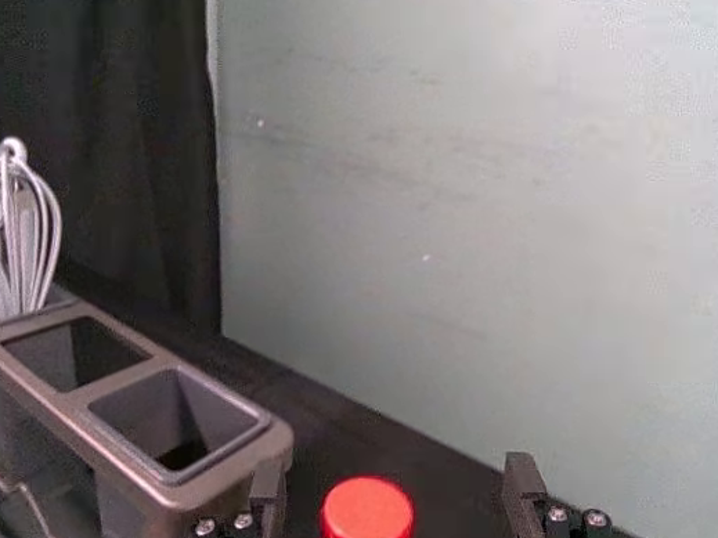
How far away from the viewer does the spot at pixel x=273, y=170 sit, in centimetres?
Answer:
approx. 89.7 centimetres
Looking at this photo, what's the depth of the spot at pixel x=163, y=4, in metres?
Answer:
approx. 0.833 metres
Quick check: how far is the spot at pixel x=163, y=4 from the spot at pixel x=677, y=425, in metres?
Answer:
approx. 0.923 metres
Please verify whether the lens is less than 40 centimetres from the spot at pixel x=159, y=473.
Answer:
yes
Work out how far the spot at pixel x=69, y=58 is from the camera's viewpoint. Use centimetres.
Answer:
approx. 79.8 centimetres
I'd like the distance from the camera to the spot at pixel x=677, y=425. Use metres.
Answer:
approx. 0.647 metres
